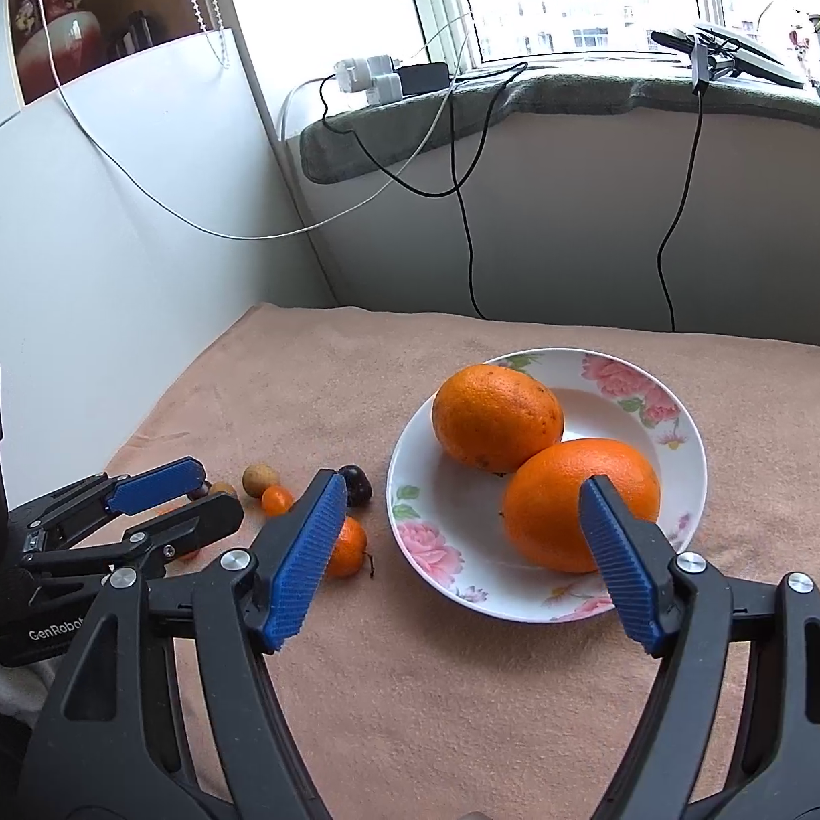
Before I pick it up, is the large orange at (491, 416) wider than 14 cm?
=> no
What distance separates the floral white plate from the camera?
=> 21.7 cm
